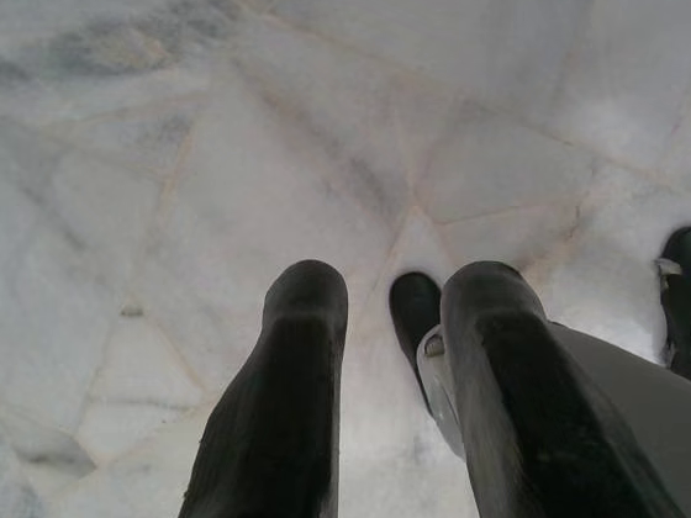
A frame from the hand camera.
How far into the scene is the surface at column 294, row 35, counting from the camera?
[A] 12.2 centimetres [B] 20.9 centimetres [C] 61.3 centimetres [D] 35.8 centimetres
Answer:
[C] 61.3 centimetres
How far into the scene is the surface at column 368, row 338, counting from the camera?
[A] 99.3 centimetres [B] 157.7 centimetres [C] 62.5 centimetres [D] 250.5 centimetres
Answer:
[C] 62.5 centimetres
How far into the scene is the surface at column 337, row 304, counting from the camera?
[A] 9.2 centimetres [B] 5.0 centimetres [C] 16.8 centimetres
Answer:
[A] 9.2 centimetres
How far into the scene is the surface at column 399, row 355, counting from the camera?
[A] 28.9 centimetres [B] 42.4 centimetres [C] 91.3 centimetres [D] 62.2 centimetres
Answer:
[D] 62.2 centimetres
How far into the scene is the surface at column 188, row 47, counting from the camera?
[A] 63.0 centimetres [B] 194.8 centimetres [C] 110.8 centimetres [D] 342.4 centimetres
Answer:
[A] 63.0 centimetres
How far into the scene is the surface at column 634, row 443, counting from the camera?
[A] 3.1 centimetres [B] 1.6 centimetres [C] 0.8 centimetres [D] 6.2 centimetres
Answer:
[D] 6.2 centimetres
